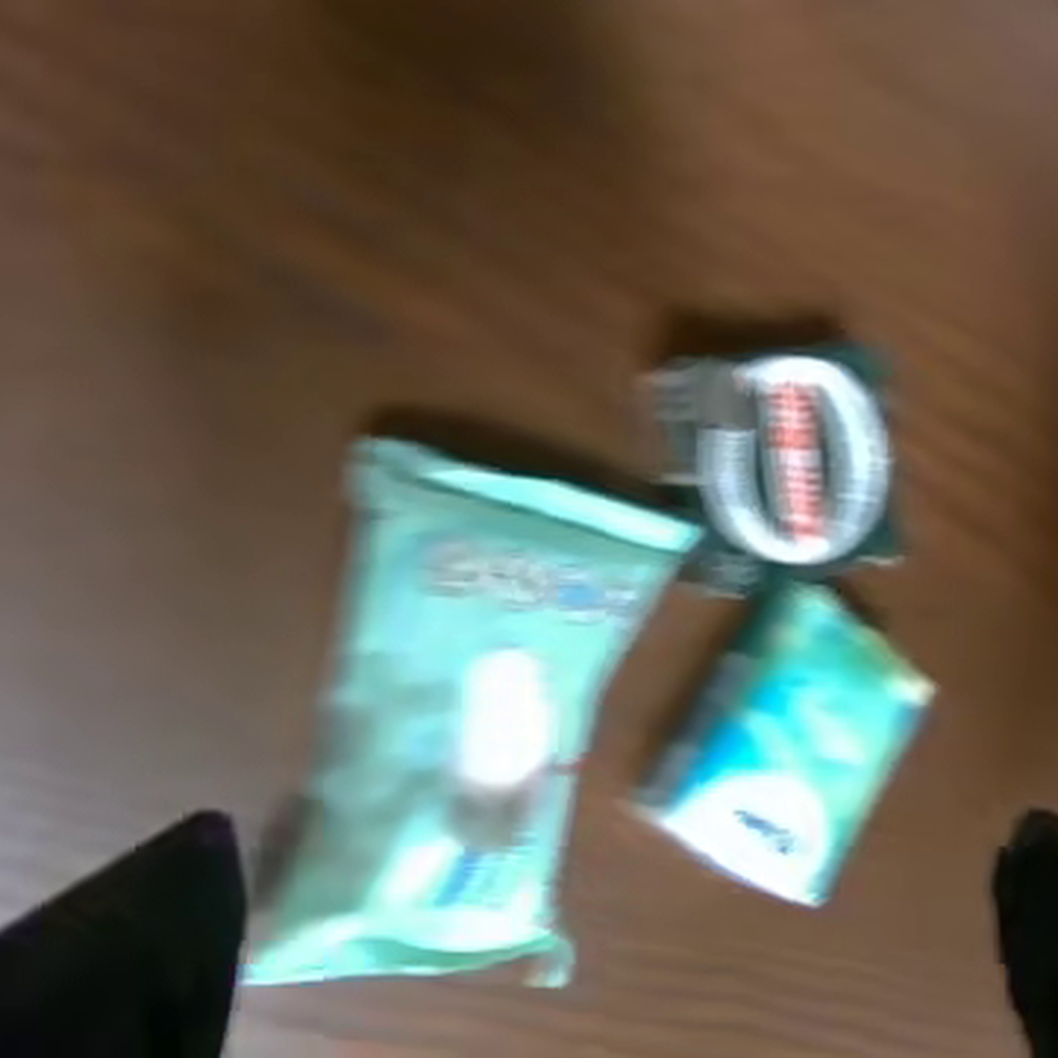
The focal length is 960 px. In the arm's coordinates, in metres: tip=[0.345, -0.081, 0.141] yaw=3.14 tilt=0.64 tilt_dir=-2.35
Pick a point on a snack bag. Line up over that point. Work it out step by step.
Snack bag: pixel (777, 765)
Spot straight below the gripper: (319, 660)
Gap right in the picture ≈ 0.111 m
Gap up in the picture ≈ -0.030 m
Picture right, in the arm's axes = (cos(yaw), sin(yaw)) = (cos(3.14), sin(3.14)) = (-1.000, 0.002)
Picture up, in the arm's axes = (-sin(yaw), cos(yaw)) = (-0.002, -1.000)
Move = gap right × picture right + gap up × picture up = 0.111 × (-1.000, 0.002) + (-0.030) × (-0.002, -1.000) = (-0.111, 0.030) m
Target = tip + move = (0.345, -0.081) + (-0.111, 0.030) = (0.234, -0.051) m
Distance to move = √((-0.111)² + 0.030²) = 0.115 m
Lined up already (within 0.02 m)? 0.115 ≥ 0.02, so no
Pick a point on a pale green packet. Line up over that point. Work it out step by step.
Pale green packet: pixel (509, 568)
Spot straight below the gripper: (319, 660)
Gap right in the picture ≈ 0.037 m
Gap up in the picture ≈ 0.023 m
Picture right, in the arm's axes = (cos(yaw), sin(yaw)) = (cos(3.14), sin(3.14)) = (-1.000, 0.002)
Picture up, in the arm's axes = (-sin(yaw), cos(yaw)) = (-0.002, -1.000)
Move = gap right × picture right + gap up × picture up = 0.037 × (-1.000, 0.002) + 0.023 × (-0.002, -1.000) = (-0.037, -0.023) m
Target = tip + move = (0.345, -0.081) + (-0.037, -0.023) = (0.308, -0.104) m
Distance to move = √((-0.037)² + (-0.023)²) = 0.044 m
Lined up already (within 0.02 m)? 0.044 ≥ 0.02, so no
